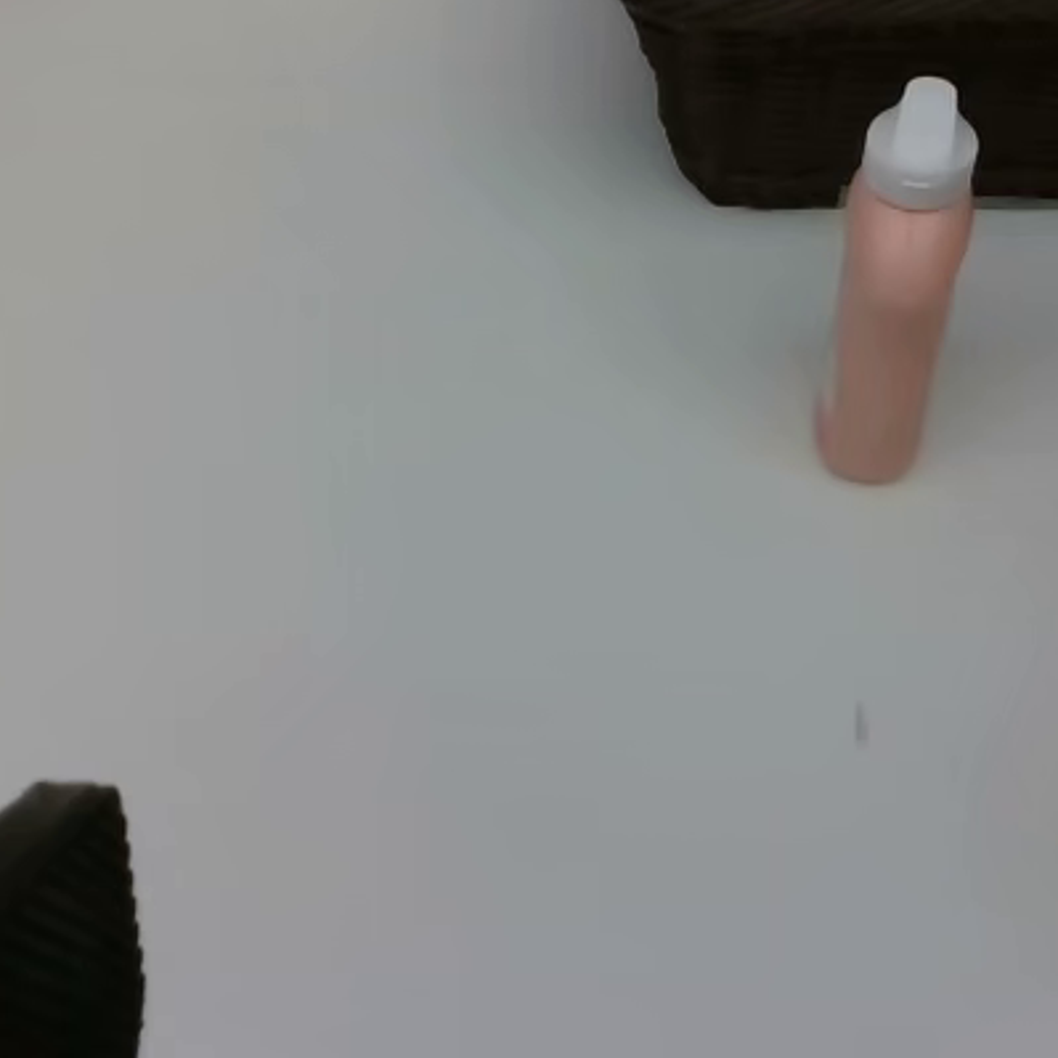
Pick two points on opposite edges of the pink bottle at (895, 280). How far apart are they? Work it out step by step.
True size ≈ 2.8 cm
Edges: (842, 273), (952, 288)
Size in pixels = √((952 - 842)² + (288 - 273)²) = 111 px
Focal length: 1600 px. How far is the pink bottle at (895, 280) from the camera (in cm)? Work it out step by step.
Depth = focal length × true size / size in pixels = 1600 × 2.8 / 111 = 40.4 cm
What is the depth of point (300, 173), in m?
0.556
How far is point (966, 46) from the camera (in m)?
0.477
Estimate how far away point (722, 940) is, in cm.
37.6
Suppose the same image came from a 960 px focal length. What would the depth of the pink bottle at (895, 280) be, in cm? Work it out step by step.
Depth = focal length × true size / size in pixels = 960 × 2.8 / 111 = 24.2 cm
